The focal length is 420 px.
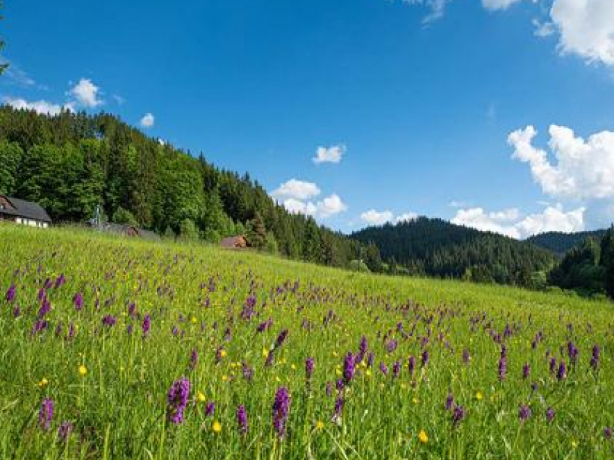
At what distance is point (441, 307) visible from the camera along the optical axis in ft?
31.8

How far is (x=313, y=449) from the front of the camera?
2.31 meters

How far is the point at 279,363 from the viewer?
12.6 ft

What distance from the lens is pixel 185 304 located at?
6222 millimetres

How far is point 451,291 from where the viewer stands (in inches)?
521

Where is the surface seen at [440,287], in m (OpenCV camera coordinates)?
(4.53, 1.95, 14.12)

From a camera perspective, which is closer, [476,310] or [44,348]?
[44,348]

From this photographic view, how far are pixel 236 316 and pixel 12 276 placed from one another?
11.1 feet

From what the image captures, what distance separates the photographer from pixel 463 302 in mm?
11114

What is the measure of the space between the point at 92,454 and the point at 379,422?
1665 millimetres

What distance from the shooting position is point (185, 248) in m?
16.3

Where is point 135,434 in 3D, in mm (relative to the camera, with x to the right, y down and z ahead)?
(-917, 1099, 2275)

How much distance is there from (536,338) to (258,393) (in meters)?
5.12

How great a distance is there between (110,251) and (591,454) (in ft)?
35.9

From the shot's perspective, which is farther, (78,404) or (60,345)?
(60,345)

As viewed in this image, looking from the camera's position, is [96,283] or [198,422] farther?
[96,283]

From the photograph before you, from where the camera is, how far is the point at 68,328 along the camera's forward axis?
384 cm

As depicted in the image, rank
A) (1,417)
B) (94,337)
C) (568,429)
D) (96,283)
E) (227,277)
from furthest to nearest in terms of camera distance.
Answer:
(227,277), (96,283), (94,337), (568,429), (1,417)

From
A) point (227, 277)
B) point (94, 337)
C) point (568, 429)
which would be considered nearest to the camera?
point (568, 429)

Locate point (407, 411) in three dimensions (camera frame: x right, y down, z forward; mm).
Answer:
(738, 1337, 3078)

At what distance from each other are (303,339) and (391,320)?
2.80m

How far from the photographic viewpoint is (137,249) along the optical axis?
13200 mm

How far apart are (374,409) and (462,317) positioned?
20.7 feet
